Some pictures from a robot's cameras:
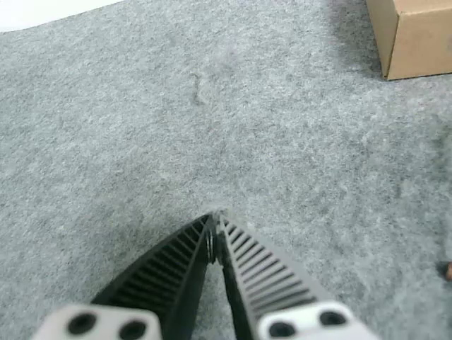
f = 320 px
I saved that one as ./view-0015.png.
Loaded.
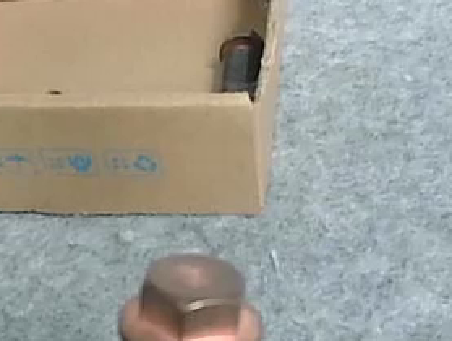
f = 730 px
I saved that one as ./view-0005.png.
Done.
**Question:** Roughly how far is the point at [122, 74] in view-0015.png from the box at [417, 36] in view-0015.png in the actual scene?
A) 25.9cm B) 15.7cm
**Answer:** A) 25.9cm

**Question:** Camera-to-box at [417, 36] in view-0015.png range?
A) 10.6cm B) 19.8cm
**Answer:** B) 19.8cm

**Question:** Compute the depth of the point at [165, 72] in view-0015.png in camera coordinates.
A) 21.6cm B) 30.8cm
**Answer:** B) 30.8cm

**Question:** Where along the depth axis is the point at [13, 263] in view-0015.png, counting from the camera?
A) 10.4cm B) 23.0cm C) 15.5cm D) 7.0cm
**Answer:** B) 23.0cm

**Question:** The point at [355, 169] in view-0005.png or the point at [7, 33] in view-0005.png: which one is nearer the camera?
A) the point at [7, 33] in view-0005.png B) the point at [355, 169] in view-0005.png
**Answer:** B) the point at [355, 169] in view-0005.png

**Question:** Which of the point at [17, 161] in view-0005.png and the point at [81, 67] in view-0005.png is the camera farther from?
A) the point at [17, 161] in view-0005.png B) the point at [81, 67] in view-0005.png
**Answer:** B) the point at [81, 67] in view-0005.png

